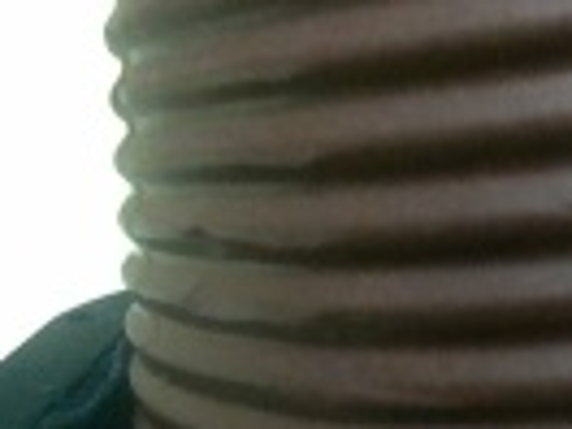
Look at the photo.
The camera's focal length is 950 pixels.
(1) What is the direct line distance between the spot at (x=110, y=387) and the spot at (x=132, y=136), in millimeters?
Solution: 22 mm
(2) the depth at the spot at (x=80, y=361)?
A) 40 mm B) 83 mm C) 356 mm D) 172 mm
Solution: B) 83 mm
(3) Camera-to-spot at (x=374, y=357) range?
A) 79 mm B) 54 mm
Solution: B) 54 mm
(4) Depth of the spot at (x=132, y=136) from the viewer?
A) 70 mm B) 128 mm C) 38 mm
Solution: A) 70 mm
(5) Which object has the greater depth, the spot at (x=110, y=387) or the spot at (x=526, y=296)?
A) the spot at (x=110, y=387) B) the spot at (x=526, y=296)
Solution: A) the spot at (x=110, y=387)
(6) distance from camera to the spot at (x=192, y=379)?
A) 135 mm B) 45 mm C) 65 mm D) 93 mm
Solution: C) 65 mm
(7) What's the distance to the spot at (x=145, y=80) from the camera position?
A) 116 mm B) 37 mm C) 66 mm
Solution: C) 66 mm
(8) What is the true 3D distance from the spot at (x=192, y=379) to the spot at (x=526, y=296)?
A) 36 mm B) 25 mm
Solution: B) 25 mm
